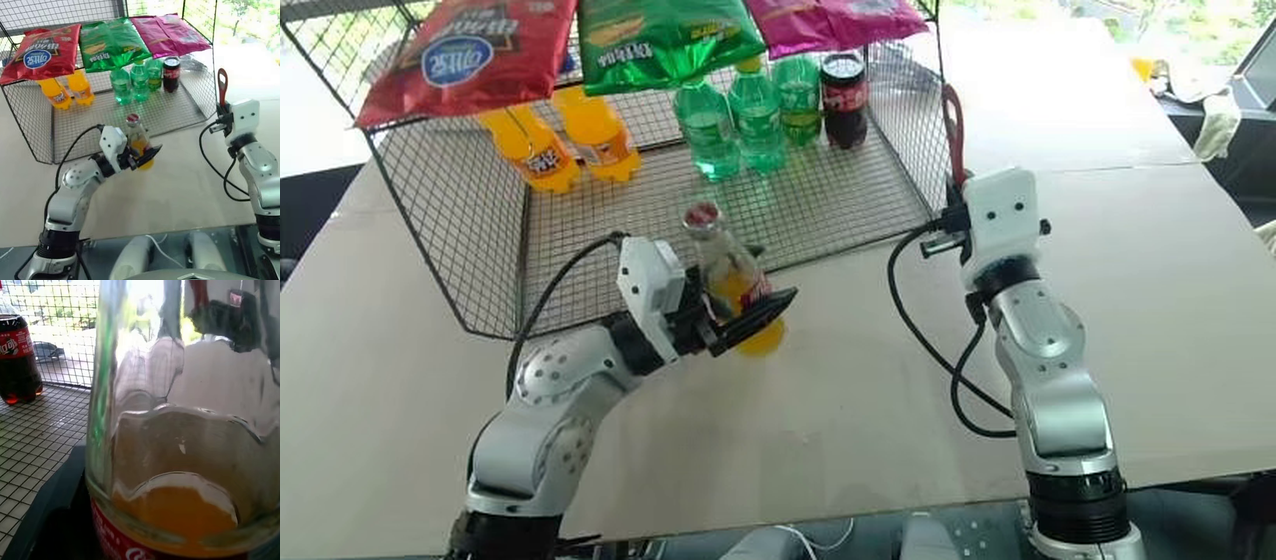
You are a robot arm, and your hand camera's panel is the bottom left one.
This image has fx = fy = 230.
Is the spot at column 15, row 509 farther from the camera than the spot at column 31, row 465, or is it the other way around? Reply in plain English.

That's the spot at column 31, row 465.

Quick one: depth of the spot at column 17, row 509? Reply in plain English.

Looks like 19 cm.

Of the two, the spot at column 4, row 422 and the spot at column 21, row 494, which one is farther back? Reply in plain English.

I think the spot at column 4, row 422.

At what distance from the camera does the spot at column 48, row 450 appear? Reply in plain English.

Its depth is about 25 cm.

